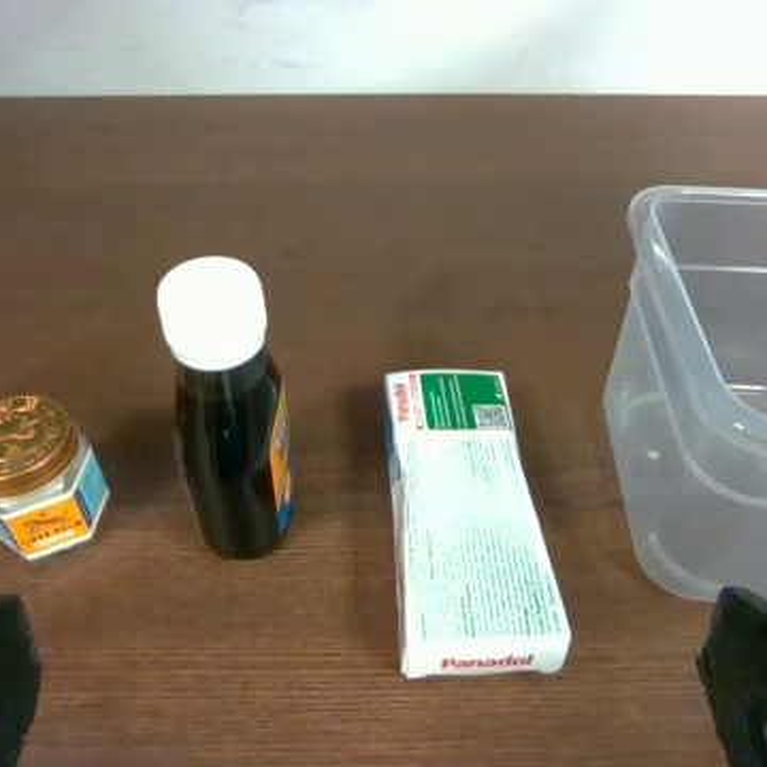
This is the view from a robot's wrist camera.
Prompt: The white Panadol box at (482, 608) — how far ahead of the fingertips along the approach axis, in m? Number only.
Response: 0.095

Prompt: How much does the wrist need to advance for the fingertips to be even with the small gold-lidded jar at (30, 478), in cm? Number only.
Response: 12.1

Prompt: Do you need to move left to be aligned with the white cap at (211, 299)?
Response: yes

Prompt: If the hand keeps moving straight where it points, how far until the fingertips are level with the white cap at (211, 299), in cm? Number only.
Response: 11.6

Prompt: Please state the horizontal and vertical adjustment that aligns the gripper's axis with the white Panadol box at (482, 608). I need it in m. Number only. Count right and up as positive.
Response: (0.034, -0.088)

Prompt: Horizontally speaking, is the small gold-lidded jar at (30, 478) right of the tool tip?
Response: no

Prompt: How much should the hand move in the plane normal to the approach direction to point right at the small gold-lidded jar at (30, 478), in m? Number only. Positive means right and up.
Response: (-0.115, -0.056)

